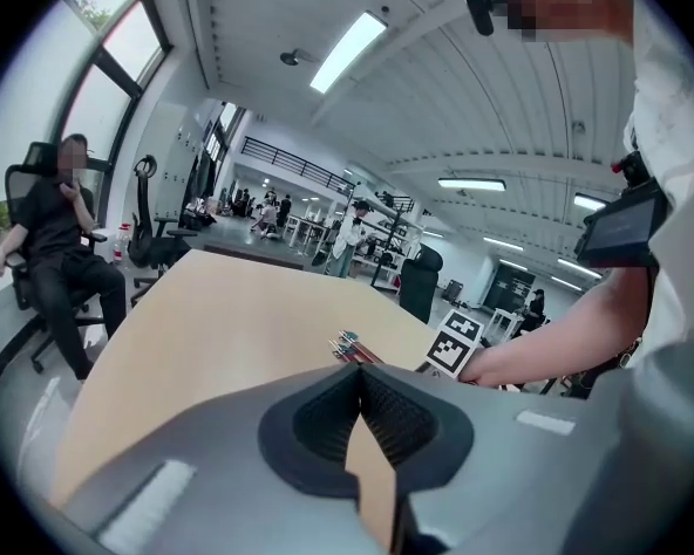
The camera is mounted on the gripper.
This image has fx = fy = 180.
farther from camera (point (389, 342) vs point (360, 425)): point (389, 342)
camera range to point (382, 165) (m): 3.5
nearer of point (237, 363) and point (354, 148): point (237, 363)
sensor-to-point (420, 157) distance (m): 2.7
